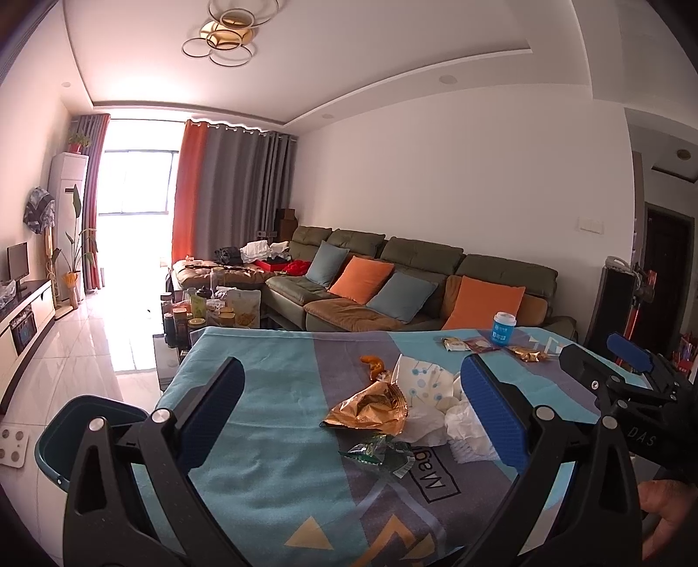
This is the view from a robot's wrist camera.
What is the depth value of pixel (340, 125)? [metres] Format: JSON
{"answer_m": 3.11}
distance camera pixel (375, 162)
[metres] Format: JSON
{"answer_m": 2.67}
Pixel (207, 235) is how far from the camera? [metres] Format: JSON
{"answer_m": 3.34}
How far is it from pixel (555, 164) over to pixel (434, 306)? [metres] Format: JSON
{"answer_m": 1.42}
